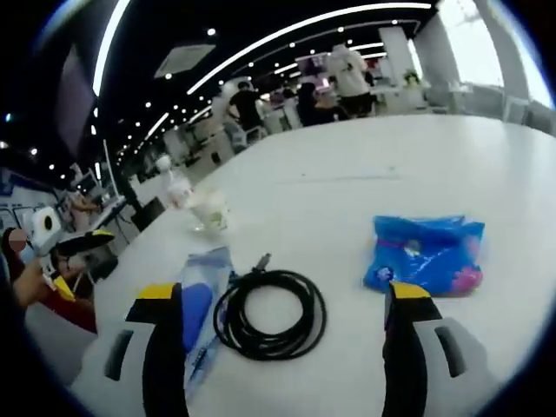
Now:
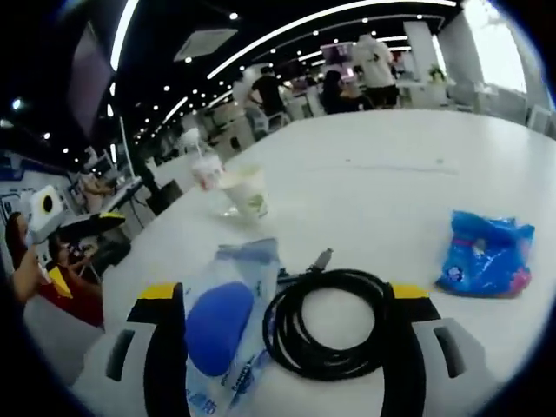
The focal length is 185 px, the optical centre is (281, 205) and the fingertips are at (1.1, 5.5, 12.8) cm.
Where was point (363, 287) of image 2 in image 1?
[295, 285]
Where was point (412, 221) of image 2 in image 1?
[351, 227]
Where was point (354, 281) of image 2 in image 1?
[286, 279]
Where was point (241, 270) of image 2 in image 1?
[205, 274]
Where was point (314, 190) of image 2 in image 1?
[269, 204]
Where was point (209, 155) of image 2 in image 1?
[180, 177]
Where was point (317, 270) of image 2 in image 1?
[257, 271]
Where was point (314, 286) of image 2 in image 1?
[255, 284]
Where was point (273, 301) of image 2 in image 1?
[223, 297]
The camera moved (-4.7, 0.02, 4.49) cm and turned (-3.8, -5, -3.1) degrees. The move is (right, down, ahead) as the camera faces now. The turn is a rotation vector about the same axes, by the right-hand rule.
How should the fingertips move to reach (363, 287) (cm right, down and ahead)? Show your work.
In image 1: (295, 285)
Lens distortion: too large to triangulate
Depth ≈ 13.7 cm
Right of the camera ≈ 7.1 cm
Down from the camera ≈ 7.2 cm
Offset = (right, down, depth) - fingertips = (7.1, 7.2, 13.7) - (1.1, 5.5, 12.8) = (6.0, 1.7, 0.9) cm
Between the fingers? no
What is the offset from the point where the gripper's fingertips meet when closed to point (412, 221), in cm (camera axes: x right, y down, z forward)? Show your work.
In image 1: (351, 227)
Lens distortion: too large to triangulate
Depth ≈ 18.2 cm
Right of the camera ≈ 15.8 cm
Down from the camera ≈ 1.9 cm
Offset = (right, down, depth) - fingertips = (15.8, 1.9, 18.2) - (1.1, 5.5, 12.8) = (14.7, -3.6, 5.4) cm
Between the fingers? no
